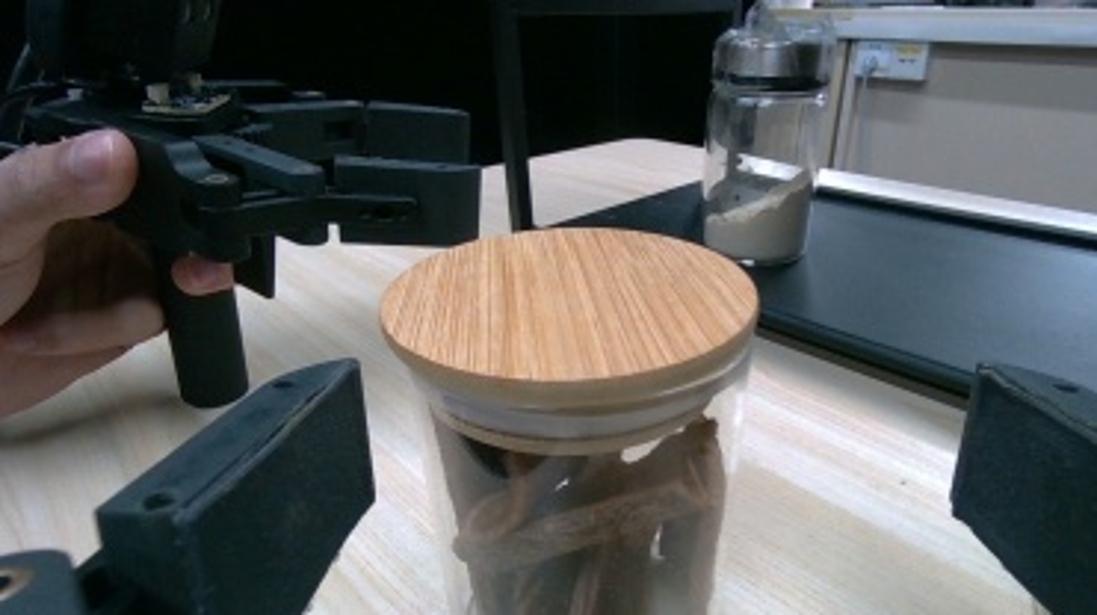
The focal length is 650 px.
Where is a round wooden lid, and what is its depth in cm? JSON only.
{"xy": [557, 317], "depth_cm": 10.7}
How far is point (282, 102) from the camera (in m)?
0.250
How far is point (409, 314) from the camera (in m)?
0.109
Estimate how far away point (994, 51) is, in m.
1.407
